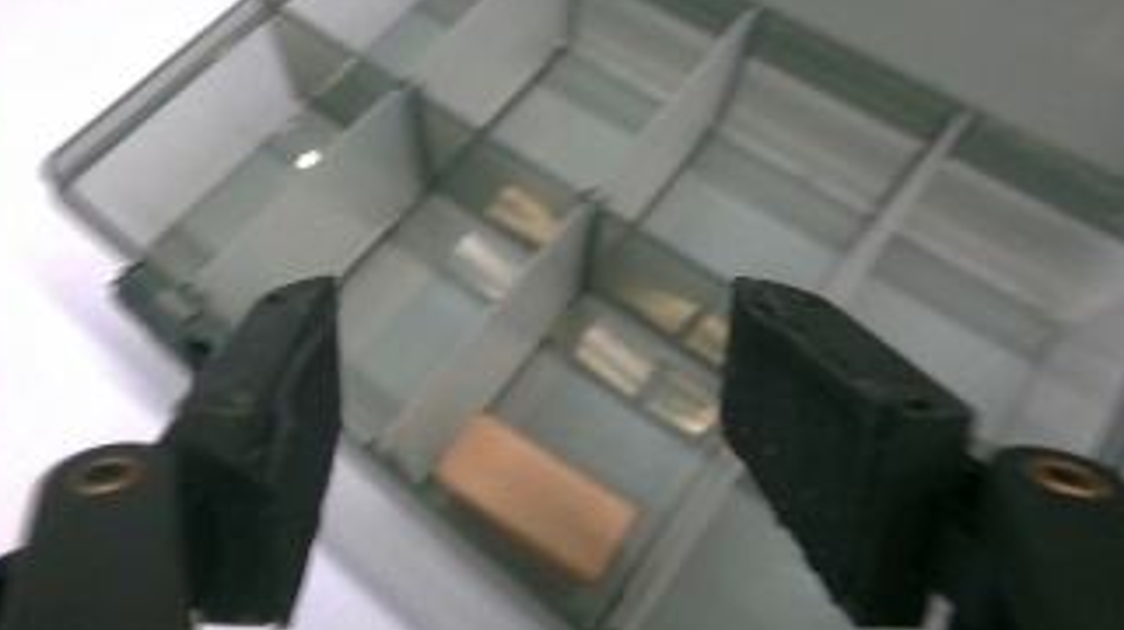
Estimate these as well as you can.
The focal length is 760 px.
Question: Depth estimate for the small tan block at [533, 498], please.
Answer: approximately 14.6 cm

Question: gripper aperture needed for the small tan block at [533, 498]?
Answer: approximately 1.7 cm

